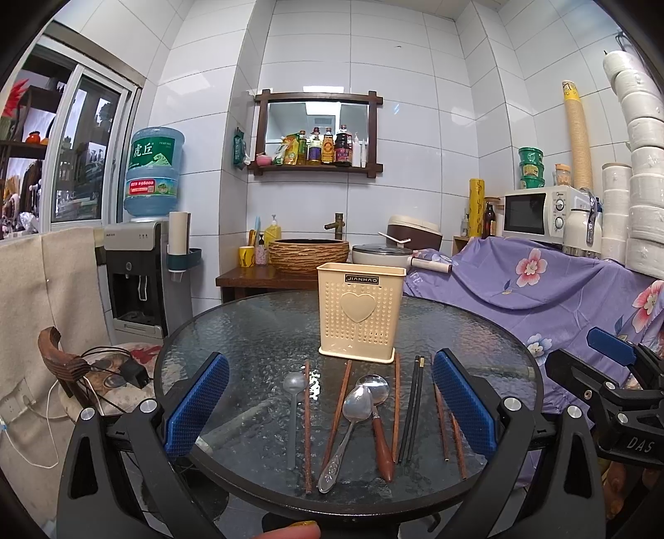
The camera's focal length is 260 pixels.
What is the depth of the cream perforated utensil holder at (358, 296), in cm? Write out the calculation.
True size ≈ 13.1 cm
Edge pixels: (319, 309), (398, 315)
Size in pixels = √((398 − 319)² + (315 − 309)²) = 79 px
Distance = focal length × true size / size in pixels = 260 × 13.1 / 79 = 43.1 cm
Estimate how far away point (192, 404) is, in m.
0.075
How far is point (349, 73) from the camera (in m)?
1.259
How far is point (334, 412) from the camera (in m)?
0.293
